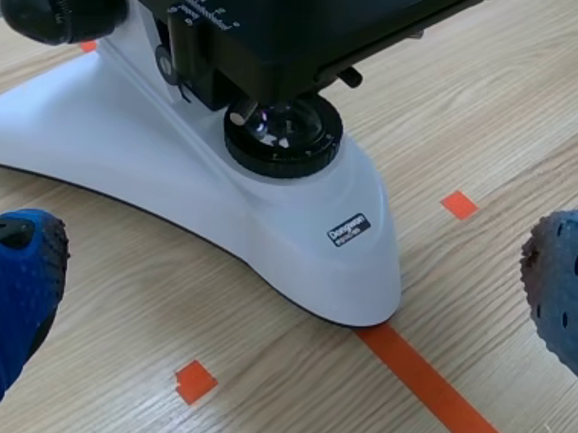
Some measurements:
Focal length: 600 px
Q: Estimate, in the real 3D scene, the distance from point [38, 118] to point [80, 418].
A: Going straight from point [38, 118] to point [80, 418] covers 19.1 centimeters.
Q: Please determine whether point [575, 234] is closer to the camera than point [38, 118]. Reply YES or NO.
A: YES
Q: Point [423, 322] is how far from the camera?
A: Point [423, 322] sits 34.9 centimeters from the camera.
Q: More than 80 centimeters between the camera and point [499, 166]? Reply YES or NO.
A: NO
